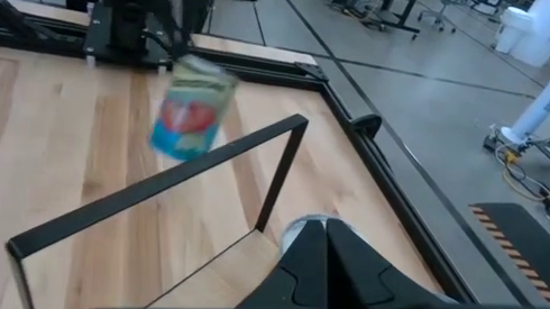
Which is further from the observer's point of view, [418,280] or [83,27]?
[83,27]

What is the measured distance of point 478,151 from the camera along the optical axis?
3.038 m

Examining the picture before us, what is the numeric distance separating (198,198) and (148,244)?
0.087 m

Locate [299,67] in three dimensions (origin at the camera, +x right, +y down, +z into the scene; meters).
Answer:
(0.052, -0.181, 0.779)

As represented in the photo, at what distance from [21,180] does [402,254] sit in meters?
0.440

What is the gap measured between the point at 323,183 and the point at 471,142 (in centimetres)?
310.5

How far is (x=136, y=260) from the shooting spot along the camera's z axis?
1.122ft

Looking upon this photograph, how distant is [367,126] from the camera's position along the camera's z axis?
0.651 meters

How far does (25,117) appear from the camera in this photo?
45.4 centimetres

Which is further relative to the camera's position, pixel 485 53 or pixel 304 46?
pixel 485 53

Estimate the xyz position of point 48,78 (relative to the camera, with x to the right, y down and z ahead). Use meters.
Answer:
(-0.323, -0.108, 0.530)

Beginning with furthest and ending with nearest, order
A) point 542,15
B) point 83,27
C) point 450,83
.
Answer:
point 542,15
point 450,83
point 83,27

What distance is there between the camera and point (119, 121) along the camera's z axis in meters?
0.499

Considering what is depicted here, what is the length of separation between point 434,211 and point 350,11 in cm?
375.5

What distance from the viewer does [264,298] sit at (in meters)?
0.059

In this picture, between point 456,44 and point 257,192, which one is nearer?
point 257,192

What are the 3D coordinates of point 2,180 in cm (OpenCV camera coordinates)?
(-27.6, 2.6, 37.2)

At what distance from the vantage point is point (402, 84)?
12.252 ft

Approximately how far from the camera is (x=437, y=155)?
2.770m

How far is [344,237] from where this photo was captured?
3.49 inches

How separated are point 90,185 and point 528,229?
2.727 m

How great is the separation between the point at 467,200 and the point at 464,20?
14.157 feet

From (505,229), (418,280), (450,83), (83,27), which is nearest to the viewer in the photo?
(418,280)
